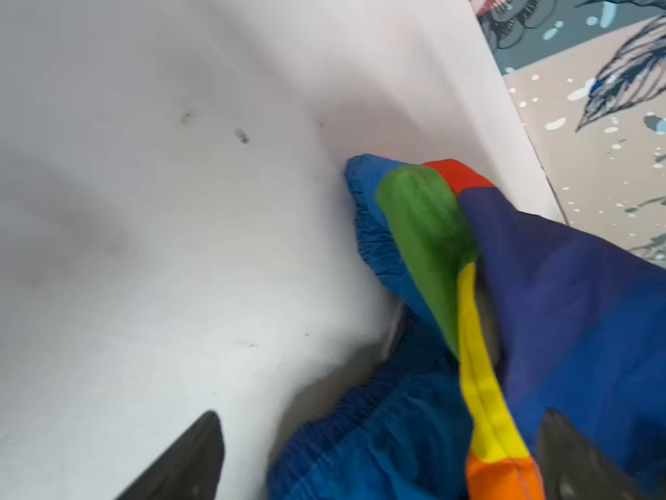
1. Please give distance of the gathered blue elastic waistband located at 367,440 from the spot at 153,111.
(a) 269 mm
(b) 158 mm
(b)
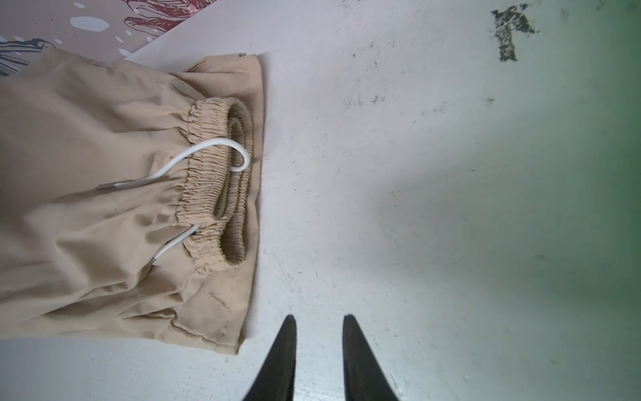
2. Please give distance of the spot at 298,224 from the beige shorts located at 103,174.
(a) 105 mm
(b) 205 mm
(b)
